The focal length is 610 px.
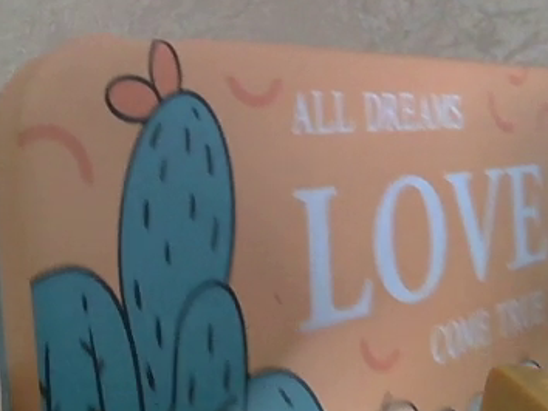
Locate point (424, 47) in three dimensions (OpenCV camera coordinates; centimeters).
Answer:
(6.1, -6.5, 24.9)

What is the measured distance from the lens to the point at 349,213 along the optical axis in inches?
4.45

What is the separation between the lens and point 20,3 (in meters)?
0.144

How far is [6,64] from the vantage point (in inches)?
5.59

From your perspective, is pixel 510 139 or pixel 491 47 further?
pixel 491 47

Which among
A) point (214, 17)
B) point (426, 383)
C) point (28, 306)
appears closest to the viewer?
point (28, 306)

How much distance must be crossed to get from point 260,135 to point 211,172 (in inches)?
0.46

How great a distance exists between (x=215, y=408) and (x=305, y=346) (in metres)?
0.020

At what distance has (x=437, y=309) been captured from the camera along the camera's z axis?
0.429ft

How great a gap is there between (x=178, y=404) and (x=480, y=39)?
0.782ft

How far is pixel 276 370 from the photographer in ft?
0.335

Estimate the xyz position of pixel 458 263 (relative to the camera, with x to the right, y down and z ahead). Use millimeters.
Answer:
(40, 12, 136)

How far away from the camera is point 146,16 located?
0.167m

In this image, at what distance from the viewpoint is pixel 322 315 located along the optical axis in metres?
0.109

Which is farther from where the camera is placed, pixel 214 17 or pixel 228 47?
pixel 214 17

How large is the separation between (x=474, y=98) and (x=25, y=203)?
0.337 ft

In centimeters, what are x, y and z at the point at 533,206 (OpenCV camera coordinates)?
(6.5, 0.0, 15.6)

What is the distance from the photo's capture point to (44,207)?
7.7 cm

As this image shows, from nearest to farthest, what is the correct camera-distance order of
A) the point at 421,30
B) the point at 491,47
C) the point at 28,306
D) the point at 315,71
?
1. the point at 28,306
2. the point at 315,71
3. the point at 421,30
4. the point at 491,47

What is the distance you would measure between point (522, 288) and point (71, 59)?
0.396 ft

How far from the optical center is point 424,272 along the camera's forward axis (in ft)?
0.420

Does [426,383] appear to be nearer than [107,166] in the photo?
No

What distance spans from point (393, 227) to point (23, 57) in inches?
3.84
